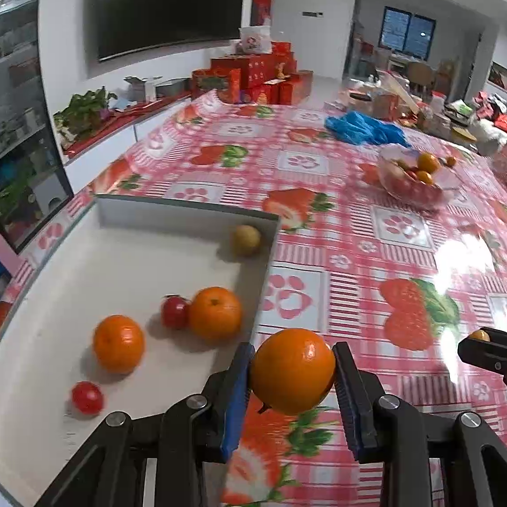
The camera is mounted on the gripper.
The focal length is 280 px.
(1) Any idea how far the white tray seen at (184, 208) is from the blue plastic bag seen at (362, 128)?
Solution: The distance from the white tray seen at (184, 208) to the blue plastic bag seen at (362, 128) is 391 millimetres.
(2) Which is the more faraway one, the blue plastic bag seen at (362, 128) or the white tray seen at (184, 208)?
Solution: From the camera's viewpoint, the farther of the blue plastic bag seen at (362, 128) and the white tray seen at (184, 208) is the blue plastic bag.
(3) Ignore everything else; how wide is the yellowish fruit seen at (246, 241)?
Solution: The estimated width of the yellowish fruit seen at (246, 241) is 27 millimetres.
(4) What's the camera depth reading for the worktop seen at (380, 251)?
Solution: The camera sees the worktop seen at (380, 251) at a depth of 272 millimetres.
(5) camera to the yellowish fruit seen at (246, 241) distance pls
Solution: Along the camera's viewing axis, the yellowish fruit seen at (246, 241) is 232 millimetres out.
